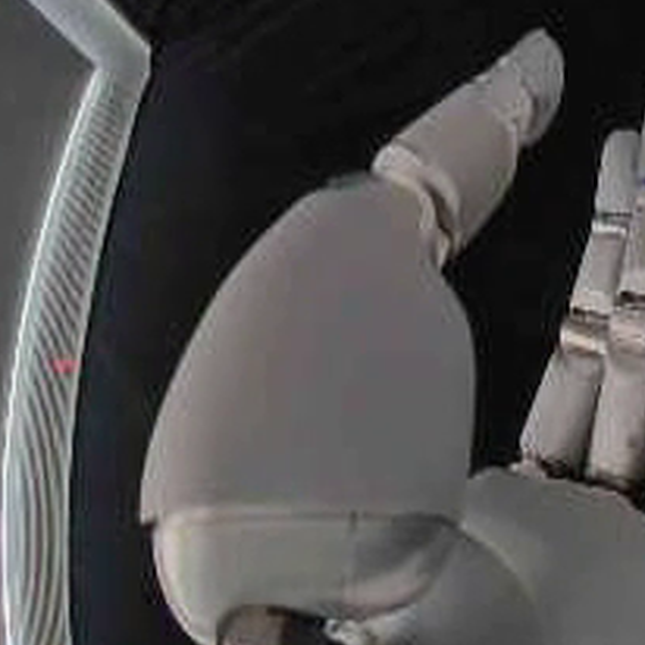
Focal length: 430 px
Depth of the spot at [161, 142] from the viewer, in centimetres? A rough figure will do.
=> 171 cm
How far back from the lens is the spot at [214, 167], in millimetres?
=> 1571 mm
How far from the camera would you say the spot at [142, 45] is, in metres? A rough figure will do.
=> 1.57 m
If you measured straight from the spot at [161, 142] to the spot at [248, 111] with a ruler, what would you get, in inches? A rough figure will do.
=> 18 in
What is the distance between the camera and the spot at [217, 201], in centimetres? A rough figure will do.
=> 156 cm
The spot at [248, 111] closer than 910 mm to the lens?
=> No
